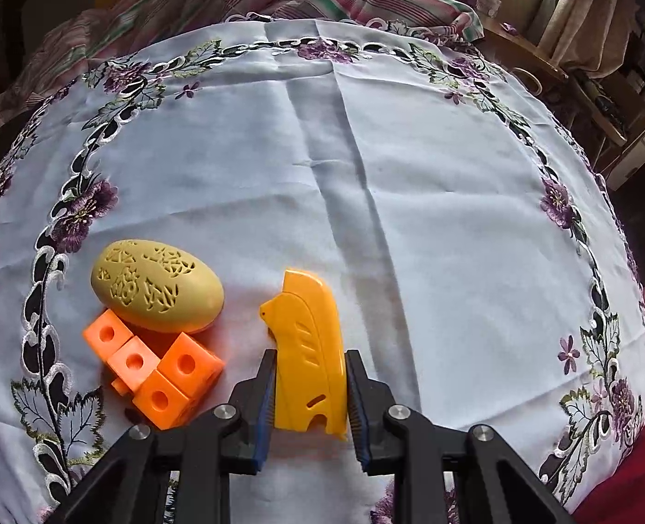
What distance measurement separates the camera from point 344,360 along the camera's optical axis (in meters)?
0.106

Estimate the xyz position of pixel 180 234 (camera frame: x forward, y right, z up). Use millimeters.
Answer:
(146, -80, 16)

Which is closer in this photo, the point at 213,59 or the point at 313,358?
the point at 313,358

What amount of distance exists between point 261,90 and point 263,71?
38 mm

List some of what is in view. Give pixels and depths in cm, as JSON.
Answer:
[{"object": "yellow-green pierced egg", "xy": [158, 290], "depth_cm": 10.5}]

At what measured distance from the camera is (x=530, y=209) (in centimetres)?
18.9

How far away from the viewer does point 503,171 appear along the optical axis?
8.01 inches

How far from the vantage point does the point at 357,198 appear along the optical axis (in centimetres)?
16.7

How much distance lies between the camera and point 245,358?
122mm

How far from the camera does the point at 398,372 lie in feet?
0.412

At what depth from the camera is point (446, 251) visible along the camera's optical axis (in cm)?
15.9

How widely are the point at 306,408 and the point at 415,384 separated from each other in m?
0.056

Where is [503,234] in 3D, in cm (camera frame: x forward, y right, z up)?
(17.3, 12.9, 2.2)

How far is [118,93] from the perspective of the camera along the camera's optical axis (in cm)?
20.7

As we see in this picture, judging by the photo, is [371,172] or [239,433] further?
[371,172]

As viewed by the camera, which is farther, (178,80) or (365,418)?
(178,80)

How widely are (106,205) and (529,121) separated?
17.82 inches

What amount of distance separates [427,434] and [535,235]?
0.192 m
